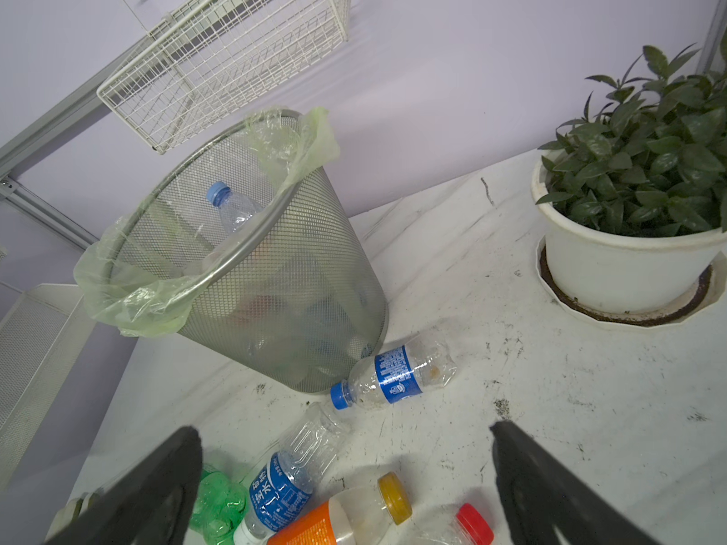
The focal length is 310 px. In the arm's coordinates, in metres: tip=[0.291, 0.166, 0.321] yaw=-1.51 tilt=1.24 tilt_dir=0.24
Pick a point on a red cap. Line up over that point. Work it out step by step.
Red cap: pixel (470, 519)
Spot straight below the gripper: (489, 516)
Offset right in the picture ≈ -0.014 m
Offset up in the picture ≈ -0.003 m
Picture right, in the arm's axes = (cos(yaw), sin(yaw)) = (cos(-1.51), sin(-1.51)) = (0.061, -0.998)
Picture up, in the arm's axes = (-sin(yaw), cos(yaw)) = (0.998, 0.061)
Move = offset right × picture right + offset up × picture up = -0.014 × (0.061, -0.998) + (-0.003) × (0.998, 0.061) = (-0.004, 0.014) m
New position = tip + move = (0.291, 0.166) + (-0.004, 0.014) = (0.287, 0.180) m
Length of the move = √((-0.004)² + 0.014²) = 0.015 m
Lined up before moving (within 0.02 m)? 0.015 < 0.02, so yes
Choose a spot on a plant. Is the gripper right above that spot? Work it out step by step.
Plant: pixel (664, 169)
Spot straight below the gripper: (489, 516)
Offset right in the picture ≈ 0.210 m
Offset up in the picture ≈ 0.181 m
Picture right, in the arm's axes = (cos(yaw), sin(yaw)) = (cos(-1.51), sin(-1.51)) = (0.061, -0.998)
Picture up, in the arm's axes = (-sin(yaw), cos(yaw)) = (0.998, 0.061)
Move = offset right × picture right + offset up × picture up = 0.210 × (0.061, -0.998) + 0.181 × (0.998, 0.061) = (0.193, -0.199) m
New position = tip + move = (0.291, 0.166) + (0.193, -0.199) = (0.484, -0.033) m
Length of the move = √(0.193² + (-0.199)²) = 0.277 m
Lined up (within 0.02 m)? 0.277 ≥ 0.02, so no
